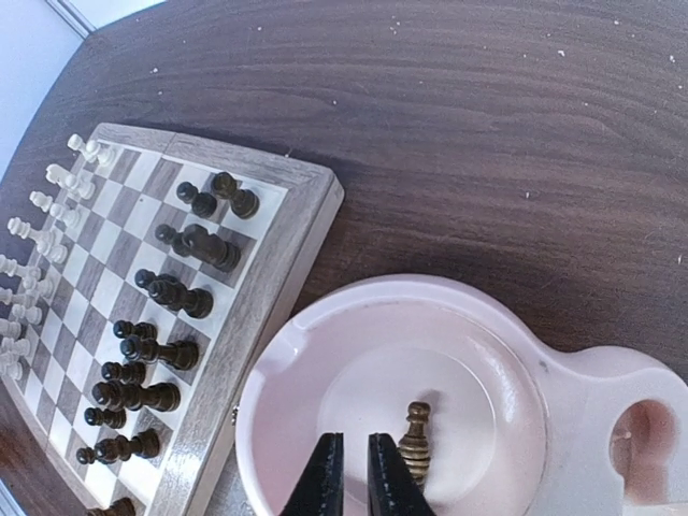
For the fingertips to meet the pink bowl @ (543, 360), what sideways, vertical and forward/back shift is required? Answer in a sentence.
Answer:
Measured from the fingertips in the gripper frame, the pink bowl @ (543, 360) lies 7.1 centimeters right, 0.2 centimeters up and 3.2 centimeters forward.
